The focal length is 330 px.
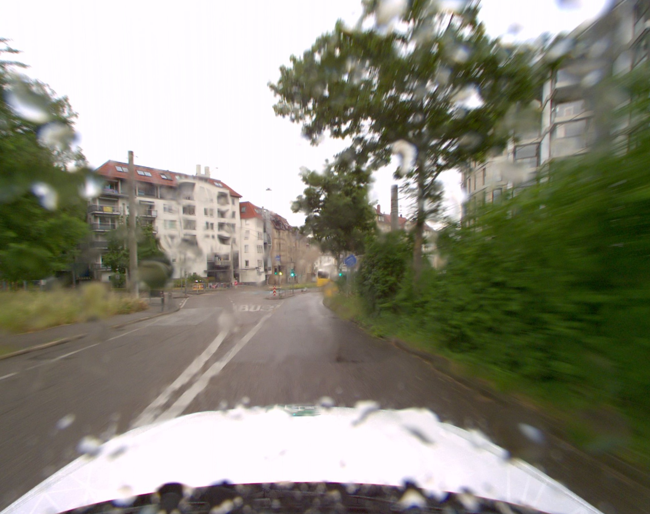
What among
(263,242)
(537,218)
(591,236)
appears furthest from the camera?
(263,242)

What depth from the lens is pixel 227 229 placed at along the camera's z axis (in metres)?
67.3

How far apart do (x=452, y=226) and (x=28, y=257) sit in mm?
14506

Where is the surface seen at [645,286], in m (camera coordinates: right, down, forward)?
(2.58, 0.25, 3.02)

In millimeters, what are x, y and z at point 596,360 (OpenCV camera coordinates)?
(2500, 970, 3342)

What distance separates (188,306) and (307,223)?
10171 millimetres

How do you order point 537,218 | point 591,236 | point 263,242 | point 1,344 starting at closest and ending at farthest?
point 591,236 < point 537,218 < point 1,344 < point 263,242

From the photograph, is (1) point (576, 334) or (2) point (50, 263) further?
(2) point (50, 263)

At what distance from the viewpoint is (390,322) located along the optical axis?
9372 mm

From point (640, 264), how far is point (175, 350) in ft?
25.7

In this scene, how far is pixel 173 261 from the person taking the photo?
5789cm

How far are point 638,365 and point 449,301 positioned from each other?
10.3 feet

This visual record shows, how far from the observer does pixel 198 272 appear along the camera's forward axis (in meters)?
60.9

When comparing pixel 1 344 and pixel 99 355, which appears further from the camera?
pixel 1 344

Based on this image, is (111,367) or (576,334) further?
(111,367)

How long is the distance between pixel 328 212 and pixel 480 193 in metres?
11.7

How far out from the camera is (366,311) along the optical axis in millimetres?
13336

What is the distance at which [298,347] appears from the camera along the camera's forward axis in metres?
7.63

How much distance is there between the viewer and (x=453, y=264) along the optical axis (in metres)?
6.15

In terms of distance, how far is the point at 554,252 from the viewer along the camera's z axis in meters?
4.09

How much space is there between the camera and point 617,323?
127 inches

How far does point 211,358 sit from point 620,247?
629 cm

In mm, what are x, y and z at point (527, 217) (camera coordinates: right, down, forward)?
(2390, -448, 4344)
